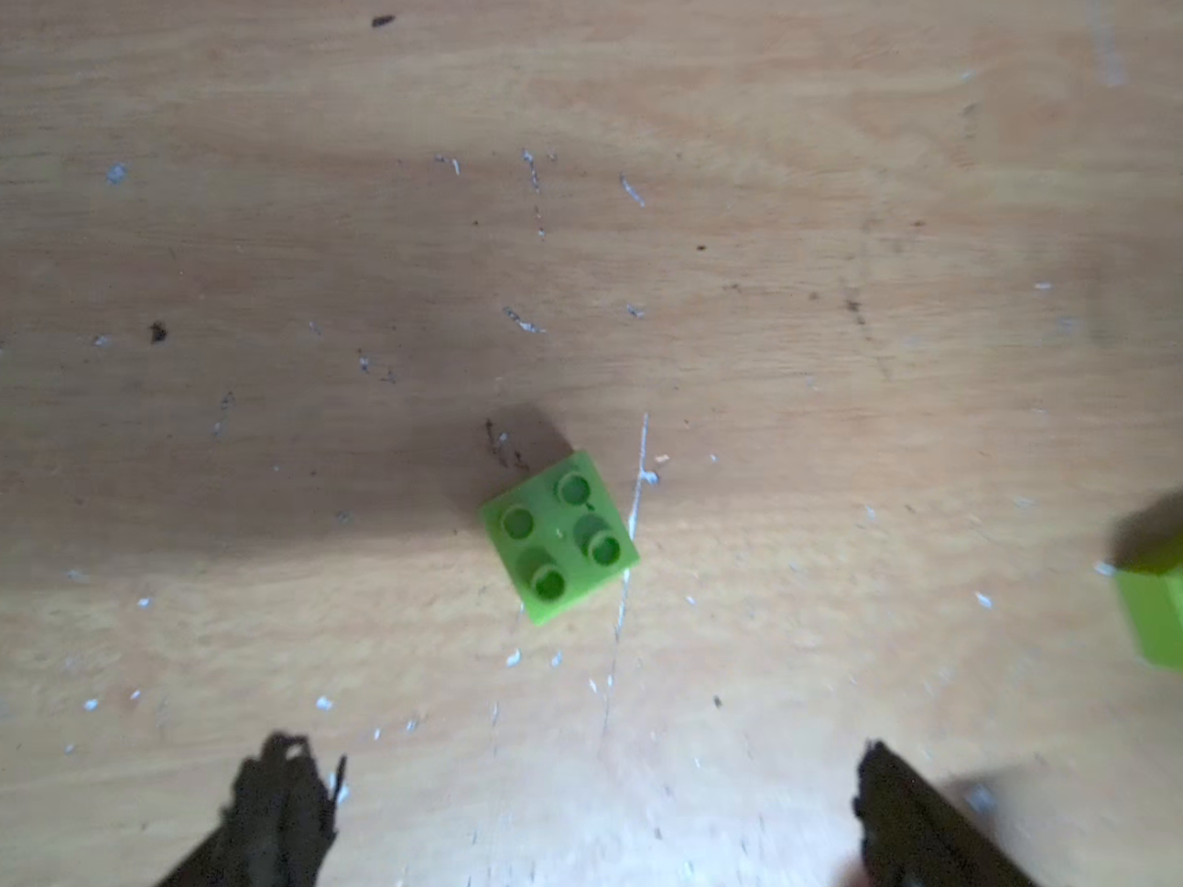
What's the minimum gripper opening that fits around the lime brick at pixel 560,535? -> It measures about 3.1 cm.
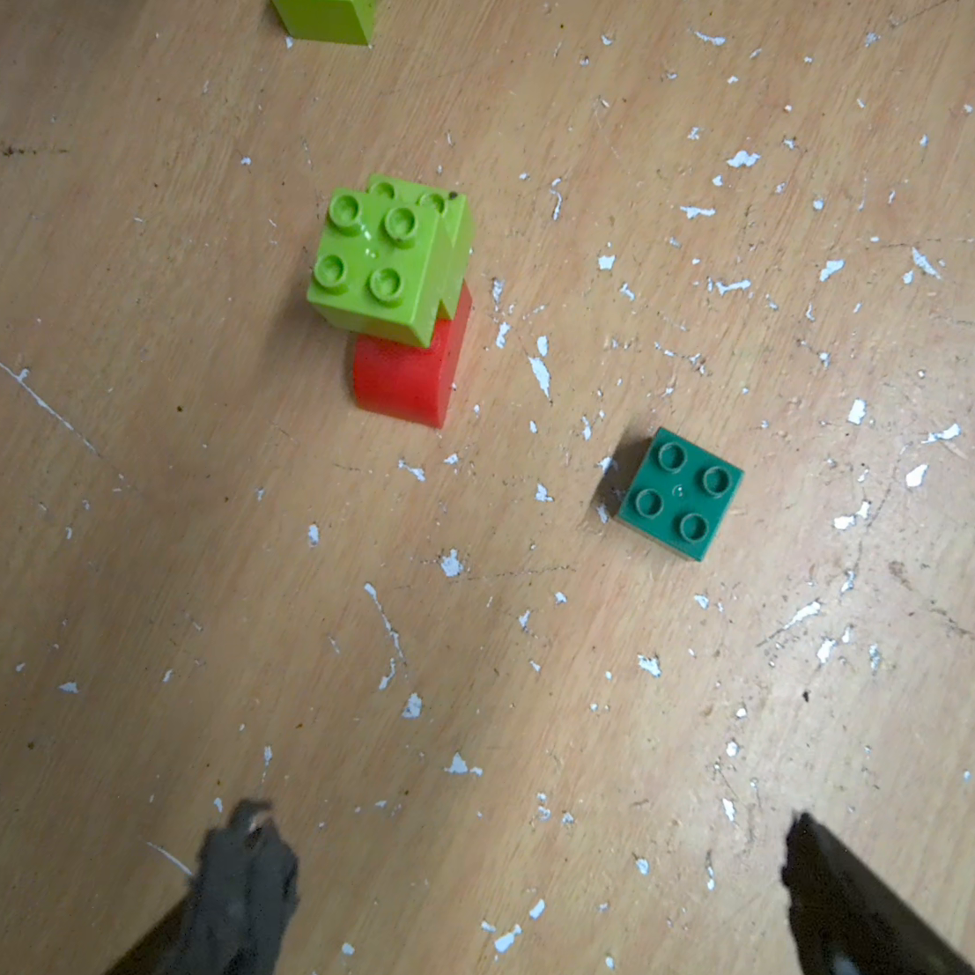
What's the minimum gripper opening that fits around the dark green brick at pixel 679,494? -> It measures about 3.1 cm.
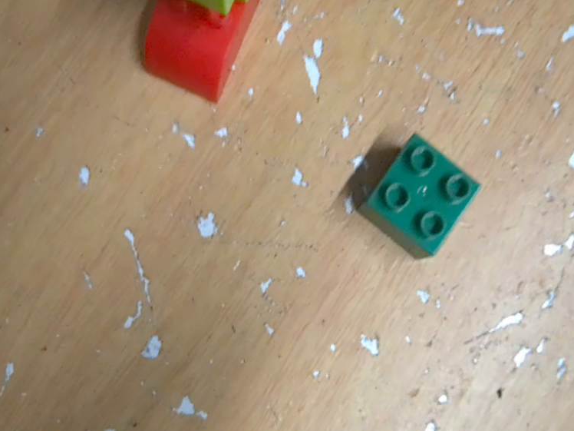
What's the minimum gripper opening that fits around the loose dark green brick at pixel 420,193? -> It measures about 3.1 cm.
